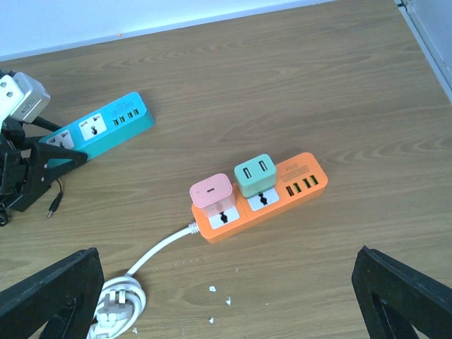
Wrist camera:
Q1. To find the pink adapter in the image after spotting the orange power strip, should I look left or right?
A1. left

Q2. Cutting a strip off one side of this photo to lose the pink adapter but keep the orange power strip, which side should I cut, left or right?
A2. left

